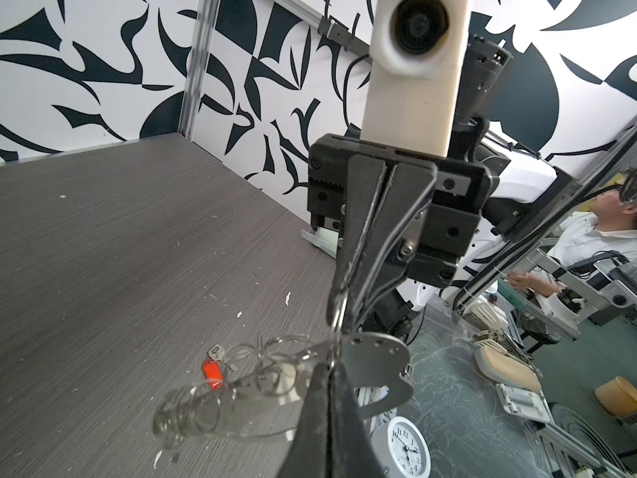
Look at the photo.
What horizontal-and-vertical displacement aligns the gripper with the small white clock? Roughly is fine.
right 11 centimeters / down 38 centimeters

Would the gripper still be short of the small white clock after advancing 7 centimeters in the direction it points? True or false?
true

